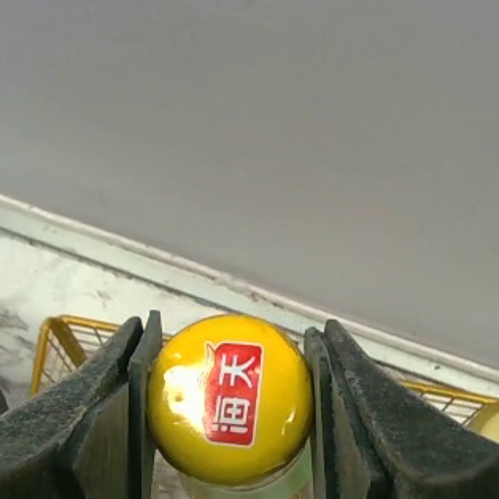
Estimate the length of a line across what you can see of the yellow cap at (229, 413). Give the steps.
Actual span: about 3.1 cm
Endpoints: (229, 317), (229, 485)
Span in the image = 485 - 317 = 168 px
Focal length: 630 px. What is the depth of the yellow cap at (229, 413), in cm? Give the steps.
Distance = focal length * actual span / span in the image = 630 * 3.1 / 168 = 11.6 cm
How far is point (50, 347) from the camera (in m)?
0.31
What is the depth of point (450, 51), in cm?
26.8
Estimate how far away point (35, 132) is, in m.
0.46
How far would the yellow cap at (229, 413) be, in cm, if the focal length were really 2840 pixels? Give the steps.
Distance = focal length * actual span / span in the image = 2840 * 3.1 / 168 = 52.4 cm
